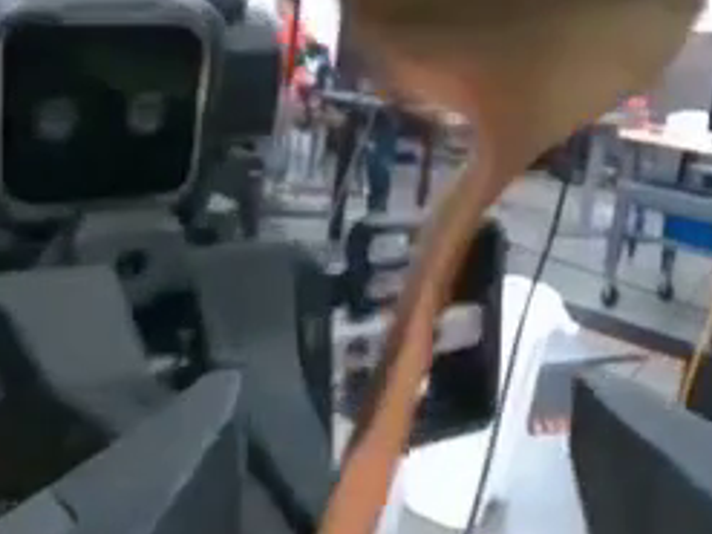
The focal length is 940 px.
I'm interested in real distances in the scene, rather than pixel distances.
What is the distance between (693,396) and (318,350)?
90.57 inches

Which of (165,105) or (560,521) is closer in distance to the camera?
(165,105)

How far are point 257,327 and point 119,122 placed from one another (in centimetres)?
5.5

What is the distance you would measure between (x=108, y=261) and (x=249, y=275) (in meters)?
0.029

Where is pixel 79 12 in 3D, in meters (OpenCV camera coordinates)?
(-0.054, -0.050, 0.180)

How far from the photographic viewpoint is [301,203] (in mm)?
5265

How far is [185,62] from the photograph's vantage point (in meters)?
0.194

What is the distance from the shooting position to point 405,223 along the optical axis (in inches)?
8.54

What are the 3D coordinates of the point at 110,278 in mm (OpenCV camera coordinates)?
(-45, 2, 172)

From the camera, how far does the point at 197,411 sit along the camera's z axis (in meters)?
0.093

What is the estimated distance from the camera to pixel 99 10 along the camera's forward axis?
182mm

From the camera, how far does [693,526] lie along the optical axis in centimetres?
8.2

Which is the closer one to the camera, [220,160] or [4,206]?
[4,206]

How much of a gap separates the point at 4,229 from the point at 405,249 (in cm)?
9.0

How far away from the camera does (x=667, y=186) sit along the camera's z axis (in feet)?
15.364

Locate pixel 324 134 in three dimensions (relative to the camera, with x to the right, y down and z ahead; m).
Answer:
(-0.179, -0.736, 5.159)

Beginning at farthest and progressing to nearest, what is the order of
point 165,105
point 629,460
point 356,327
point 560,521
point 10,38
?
point 560,521
point 356,327
point 165,105
point 10,38
point 629,460

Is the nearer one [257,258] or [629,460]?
[629,460]

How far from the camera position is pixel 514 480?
2.792 meters

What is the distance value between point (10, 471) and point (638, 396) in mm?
115

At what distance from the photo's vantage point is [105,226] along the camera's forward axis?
0.196 meters

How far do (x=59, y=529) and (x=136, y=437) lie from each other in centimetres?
1.7

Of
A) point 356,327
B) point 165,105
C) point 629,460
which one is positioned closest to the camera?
point 629,460
